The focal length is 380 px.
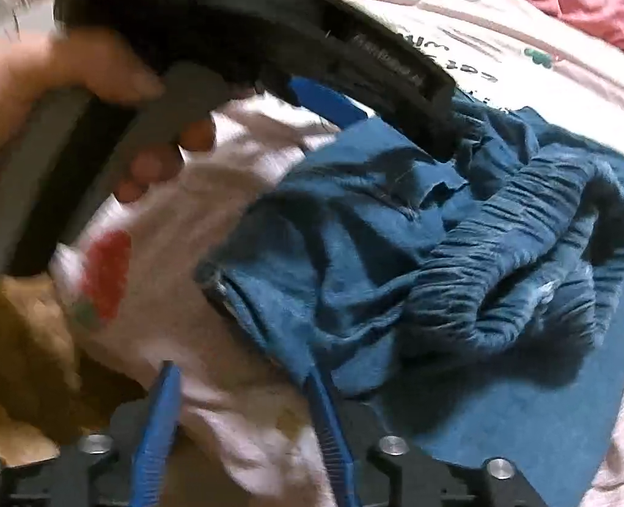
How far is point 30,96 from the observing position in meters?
0.09

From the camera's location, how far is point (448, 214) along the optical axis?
0.547 feet

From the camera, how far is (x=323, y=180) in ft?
0.53

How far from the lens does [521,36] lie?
0.36 metres

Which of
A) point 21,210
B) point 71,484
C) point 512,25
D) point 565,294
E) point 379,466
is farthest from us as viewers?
point 512,25

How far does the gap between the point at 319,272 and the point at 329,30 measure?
0.292 feet

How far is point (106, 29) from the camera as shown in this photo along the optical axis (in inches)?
3.33

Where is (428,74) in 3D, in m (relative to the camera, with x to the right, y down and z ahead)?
(0.040, -0.058, 0.109)

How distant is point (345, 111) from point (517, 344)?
15.1 centimetres

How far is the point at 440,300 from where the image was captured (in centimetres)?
12.3

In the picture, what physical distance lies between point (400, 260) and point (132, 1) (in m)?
0.13

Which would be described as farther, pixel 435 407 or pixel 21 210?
pixel 435 407

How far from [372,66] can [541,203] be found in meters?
0.10

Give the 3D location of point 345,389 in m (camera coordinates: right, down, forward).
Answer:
(0.014, 0.051, 0.135)

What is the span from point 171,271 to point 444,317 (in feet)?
0.46

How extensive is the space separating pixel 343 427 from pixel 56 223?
111mm

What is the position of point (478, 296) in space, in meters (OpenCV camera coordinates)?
(0.058, 0.014, 0.119)

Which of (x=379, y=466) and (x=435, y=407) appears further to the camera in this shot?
(x=435, y=407)

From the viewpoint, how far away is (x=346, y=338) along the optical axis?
0.450ft

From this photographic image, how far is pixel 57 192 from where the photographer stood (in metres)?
0.10

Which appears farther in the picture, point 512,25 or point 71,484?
point 512,25

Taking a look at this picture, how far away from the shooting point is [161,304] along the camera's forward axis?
7.27 inches

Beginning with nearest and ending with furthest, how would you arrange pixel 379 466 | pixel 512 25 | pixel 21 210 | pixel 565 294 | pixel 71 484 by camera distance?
pixel 71 484 → pixel 379 466 → pixel 21 210 → pixel 565 294 → pixel 512 25
